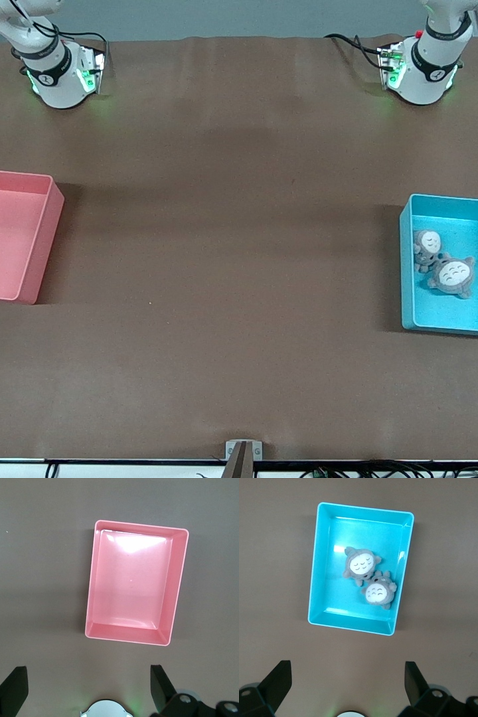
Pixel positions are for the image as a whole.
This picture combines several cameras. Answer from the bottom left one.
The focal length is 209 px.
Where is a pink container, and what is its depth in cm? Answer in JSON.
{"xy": [174, 598], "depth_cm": 57.9}
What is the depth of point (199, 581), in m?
0.65
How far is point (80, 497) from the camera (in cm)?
61.0
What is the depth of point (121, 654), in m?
0.70
